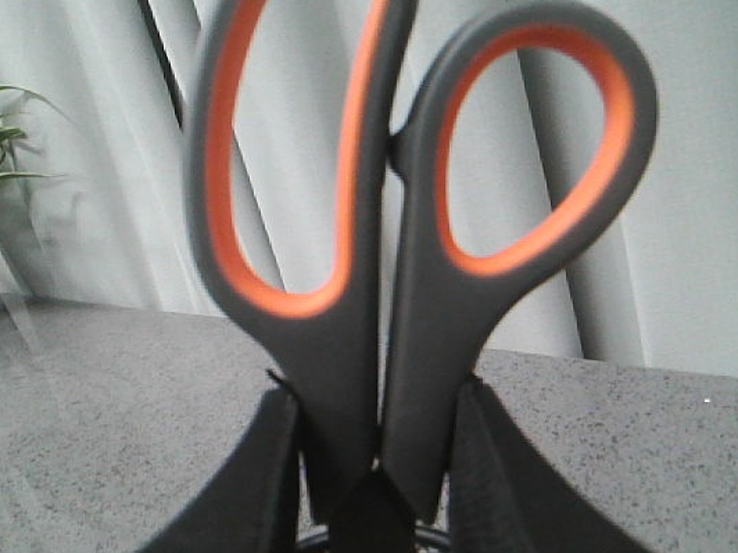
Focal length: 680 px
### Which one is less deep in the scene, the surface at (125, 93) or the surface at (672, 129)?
The surface at (672, 129) is in front.

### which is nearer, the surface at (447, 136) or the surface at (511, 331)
That would be the surface at (447, 136).

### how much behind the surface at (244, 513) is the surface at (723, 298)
Looks like 31.2 cm.

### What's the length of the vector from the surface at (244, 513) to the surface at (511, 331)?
approx 42.2 cm

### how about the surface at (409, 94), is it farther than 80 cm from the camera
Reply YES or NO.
NO.

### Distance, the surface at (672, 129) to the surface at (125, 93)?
roughly 48.1 cm

